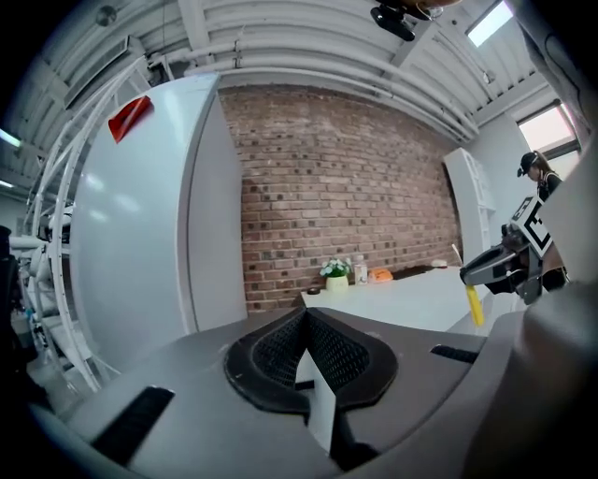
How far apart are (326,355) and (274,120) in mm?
1275

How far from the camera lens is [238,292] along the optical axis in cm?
59.5

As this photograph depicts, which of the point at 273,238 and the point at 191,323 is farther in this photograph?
the point at 273,238

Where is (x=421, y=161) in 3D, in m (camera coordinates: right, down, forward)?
(1.209, -0.789, 1.084)

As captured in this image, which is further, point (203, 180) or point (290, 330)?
point (203, 180)

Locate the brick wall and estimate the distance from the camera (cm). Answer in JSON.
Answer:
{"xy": [346, 188], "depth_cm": 91.0}

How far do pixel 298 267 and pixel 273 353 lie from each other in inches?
30.14

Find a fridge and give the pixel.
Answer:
(141, 216)

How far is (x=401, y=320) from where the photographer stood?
14.61 inches

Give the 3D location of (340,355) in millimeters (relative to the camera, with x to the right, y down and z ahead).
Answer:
(20, 63, 62)

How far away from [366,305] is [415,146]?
163.9 centimetres

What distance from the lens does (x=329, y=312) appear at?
9.5 cm

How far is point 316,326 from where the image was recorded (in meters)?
0.087

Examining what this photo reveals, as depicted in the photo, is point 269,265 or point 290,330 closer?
point 290,330

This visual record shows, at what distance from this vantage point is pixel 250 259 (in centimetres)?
78.4

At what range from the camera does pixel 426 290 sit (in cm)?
54.5

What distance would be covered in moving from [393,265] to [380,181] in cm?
63.2

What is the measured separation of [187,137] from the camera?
205mm

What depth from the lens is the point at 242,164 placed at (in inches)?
31.80
